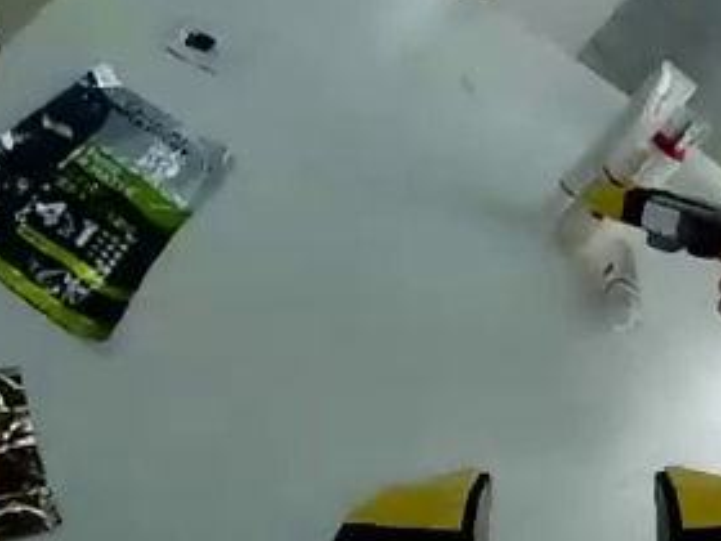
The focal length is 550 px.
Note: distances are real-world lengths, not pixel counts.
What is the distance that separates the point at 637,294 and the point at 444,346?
205mm

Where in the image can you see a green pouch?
(78, 197)

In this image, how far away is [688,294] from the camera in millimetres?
544

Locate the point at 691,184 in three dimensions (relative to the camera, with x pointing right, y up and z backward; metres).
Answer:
(0.678, 0.178, -0.966)

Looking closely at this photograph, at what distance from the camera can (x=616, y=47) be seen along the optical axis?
3194 millimetres

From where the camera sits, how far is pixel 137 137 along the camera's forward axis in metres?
0.29

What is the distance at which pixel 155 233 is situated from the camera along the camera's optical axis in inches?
10.15

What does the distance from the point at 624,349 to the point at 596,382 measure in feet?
0.23

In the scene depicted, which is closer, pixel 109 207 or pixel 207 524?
pixel 207 524

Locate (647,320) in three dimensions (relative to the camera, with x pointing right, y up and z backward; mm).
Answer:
(261, -51, -451)

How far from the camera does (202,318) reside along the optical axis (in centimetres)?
24.4

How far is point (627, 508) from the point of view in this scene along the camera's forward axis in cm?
27.4

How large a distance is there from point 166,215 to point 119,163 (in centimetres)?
4.1

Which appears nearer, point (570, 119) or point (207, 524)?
point (207, 524)

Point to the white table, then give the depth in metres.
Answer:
(361,320), 0.293 metres

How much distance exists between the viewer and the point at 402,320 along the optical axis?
30.8 cm

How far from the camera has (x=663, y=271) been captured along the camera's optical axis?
0.55 meters

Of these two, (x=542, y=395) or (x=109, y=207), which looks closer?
(x=109, y=207)

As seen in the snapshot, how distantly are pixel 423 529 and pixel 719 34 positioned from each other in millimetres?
3487
